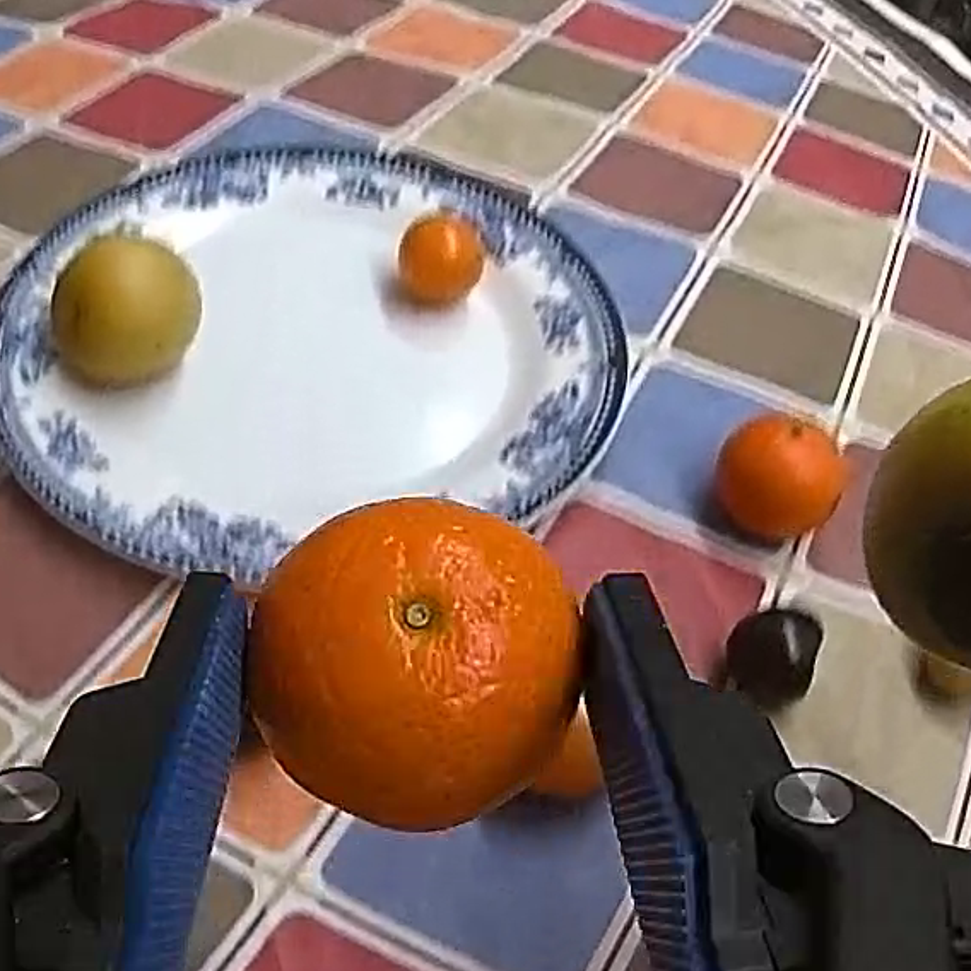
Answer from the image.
Which way the yellow-green fruit located at column 125, row 308 moves to reach the small mandarin, left or right in the image: right.
The dark plum is the target; the vertical direction the small mandarin needs to travel in the image is down.
In the frame, the yellow-green fruit located at column 125, row 308 relative to the dark plum is on the left.
The vertical direction in the picture that takes the small mandarin to the blue-rimmed plate located at column 564, row 438 is down.
the way the loose orange fruit located at column 782, row 476 has to move sideways to be horizontally centred in the shot: left.
In the image, the loose orange fruit located at column 782, row 476 is, relative to the blue-rimmed plate located at column 564, row 438, on the right.
Considering only the image's vertical axis, the way the dark plum lies from the yellow-green fruit located at column 125, row 308 is down.
